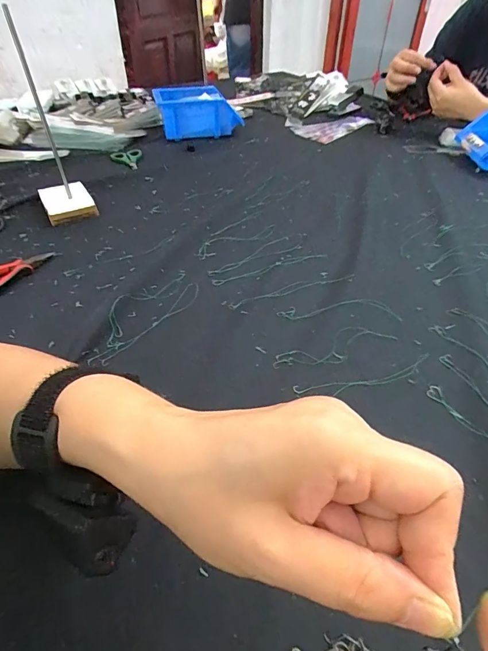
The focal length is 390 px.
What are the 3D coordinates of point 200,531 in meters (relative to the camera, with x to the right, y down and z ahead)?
(-0.016, 0.077, 0.143)

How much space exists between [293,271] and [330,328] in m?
0.114

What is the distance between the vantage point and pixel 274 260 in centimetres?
50.9

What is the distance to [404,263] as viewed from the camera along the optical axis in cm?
50.2

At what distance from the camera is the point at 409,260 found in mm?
507

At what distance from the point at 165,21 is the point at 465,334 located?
7.176 feet

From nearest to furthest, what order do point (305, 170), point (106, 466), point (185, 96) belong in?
point (106, 466) → point (305, 170) → point (185, 96)

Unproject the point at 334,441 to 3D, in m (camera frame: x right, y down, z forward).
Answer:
(0.030, 0.038, 0.127)

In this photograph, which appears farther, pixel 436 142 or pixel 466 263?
pixel 436 142

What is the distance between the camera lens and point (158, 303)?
44.5 centimetres

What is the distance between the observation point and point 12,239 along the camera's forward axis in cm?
54.2

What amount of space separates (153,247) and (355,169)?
42.7 centimetres

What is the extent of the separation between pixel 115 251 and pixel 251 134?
1.683 ft

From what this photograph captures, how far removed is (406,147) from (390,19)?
2026mm

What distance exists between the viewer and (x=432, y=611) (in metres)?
0.119

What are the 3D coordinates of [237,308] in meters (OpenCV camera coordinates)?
(-0.007, -0.019, 0.436)

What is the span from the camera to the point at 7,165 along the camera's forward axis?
28.58 inches

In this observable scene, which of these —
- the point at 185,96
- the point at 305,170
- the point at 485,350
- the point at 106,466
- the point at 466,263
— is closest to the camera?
the point at 106,466

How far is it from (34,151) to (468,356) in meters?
0.844

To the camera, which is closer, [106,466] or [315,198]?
[106,466]

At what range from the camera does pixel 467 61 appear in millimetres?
1005

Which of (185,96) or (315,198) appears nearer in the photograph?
(315,198)

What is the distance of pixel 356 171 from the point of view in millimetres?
710
